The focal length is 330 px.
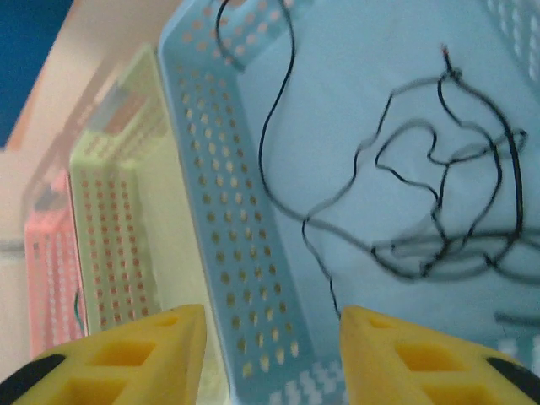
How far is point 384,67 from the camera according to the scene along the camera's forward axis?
22.7 cm

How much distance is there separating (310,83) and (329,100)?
0.025 m

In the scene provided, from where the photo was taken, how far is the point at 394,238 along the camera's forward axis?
0.720ft

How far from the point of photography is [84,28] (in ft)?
1.039

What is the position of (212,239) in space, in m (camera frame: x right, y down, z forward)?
(-0.039, 0.026, 0.232)

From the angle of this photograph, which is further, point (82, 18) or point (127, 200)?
point (127, 200)

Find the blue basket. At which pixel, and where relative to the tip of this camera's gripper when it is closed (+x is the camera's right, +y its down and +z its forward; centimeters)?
(228, 194), offset (-3.3, -4.0, 16.6)

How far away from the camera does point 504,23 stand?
176mm

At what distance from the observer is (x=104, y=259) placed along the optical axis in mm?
379

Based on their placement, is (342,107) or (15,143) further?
(15,143)

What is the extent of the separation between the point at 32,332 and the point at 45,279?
0.076 metres

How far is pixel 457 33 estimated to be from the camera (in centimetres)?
19.7

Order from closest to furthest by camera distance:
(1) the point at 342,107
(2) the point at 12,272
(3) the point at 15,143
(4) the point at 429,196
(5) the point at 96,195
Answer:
(4) the point at 429,196 → (1) the point at 342,107 → (5) the point at 96,195 → (3) the point at 15,143 → (2) the point at 12,272

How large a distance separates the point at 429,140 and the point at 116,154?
14.24 inches

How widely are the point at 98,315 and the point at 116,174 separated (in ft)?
0.580

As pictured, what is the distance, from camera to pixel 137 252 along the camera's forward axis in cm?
40.8

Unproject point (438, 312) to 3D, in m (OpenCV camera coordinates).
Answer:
(0.104, 0.067, 0.201)

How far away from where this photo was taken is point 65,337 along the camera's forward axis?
0.498m
